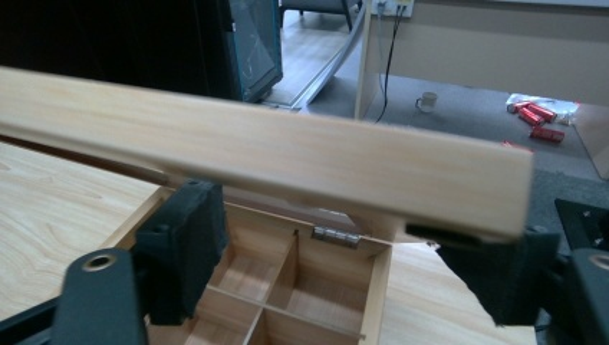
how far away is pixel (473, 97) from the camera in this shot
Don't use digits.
two hundred five centimetres
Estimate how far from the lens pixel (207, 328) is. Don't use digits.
twenty-eight centimetres
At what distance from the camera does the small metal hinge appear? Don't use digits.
twenty-five centimetres
